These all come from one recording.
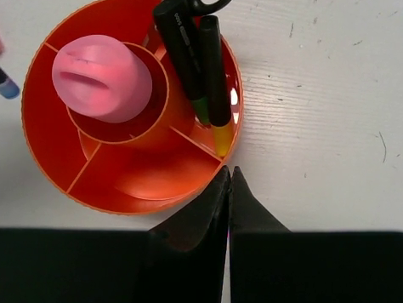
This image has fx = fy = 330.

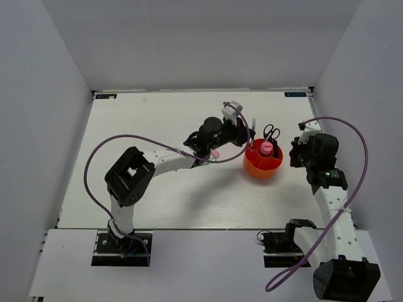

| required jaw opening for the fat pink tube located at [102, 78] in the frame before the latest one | 50 millimeters |
